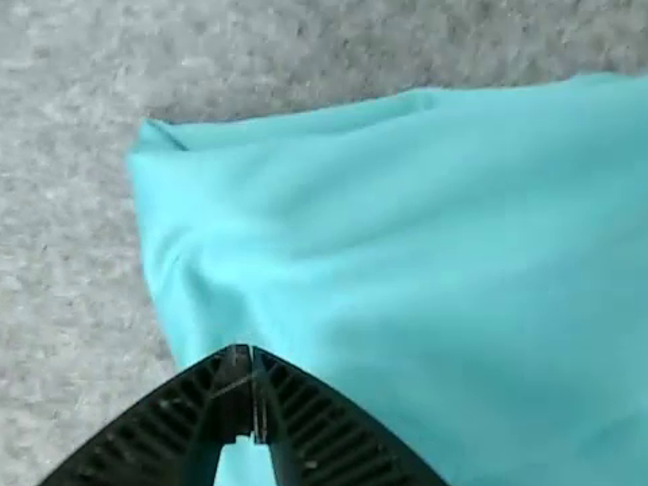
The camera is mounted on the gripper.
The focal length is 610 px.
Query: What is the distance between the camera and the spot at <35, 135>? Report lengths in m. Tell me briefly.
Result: Looks like 0.162 metres.
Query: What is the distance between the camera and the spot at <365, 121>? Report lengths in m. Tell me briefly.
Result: Looks like 0.161 metres.
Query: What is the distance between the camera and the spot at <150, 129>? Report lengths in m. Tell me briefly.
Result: Looks like 0.162 metres.
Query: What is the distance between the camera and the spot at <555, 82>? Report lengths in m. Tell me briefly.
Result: Looks like 0.166 metres.
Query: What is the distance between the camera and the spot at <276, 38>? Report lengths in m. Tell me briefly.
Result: Looks like 0.157 metres.
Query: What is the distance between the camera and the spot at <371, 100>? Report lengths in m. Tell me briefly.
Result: Looks like 0.162 metres.
